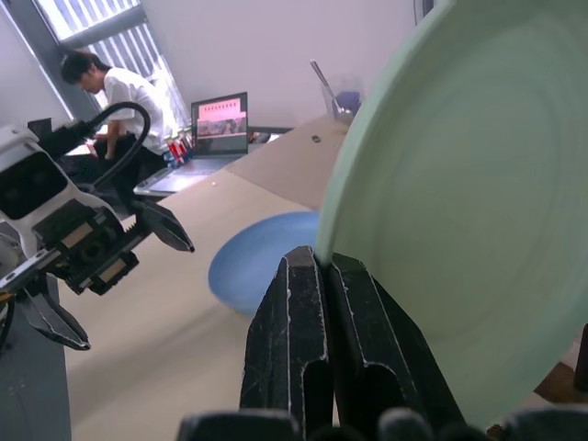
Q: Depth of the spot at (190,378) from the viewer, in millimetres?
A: 368 mm
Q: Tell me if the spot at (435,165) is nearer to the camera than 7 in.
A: yes
